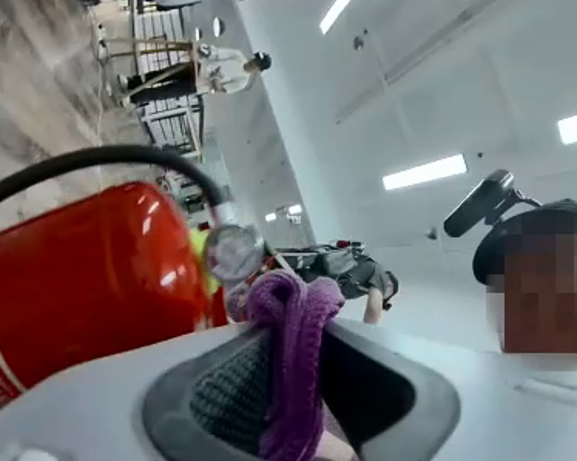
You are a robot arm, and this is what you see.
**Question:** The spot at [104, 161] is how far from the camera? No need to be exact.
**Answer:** 5 in.

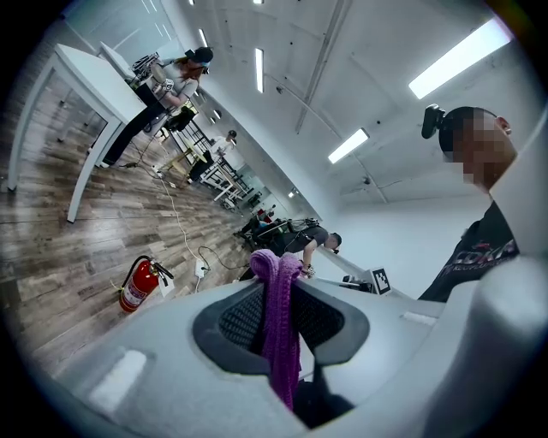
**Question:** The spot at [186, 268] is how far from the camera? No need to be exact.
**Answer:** 43 in.

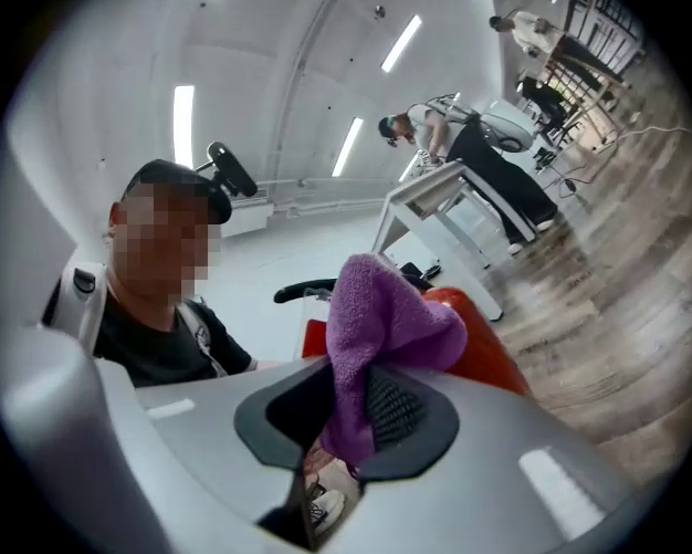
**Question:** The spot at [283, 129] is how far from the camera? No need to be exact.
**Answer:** 84 in.

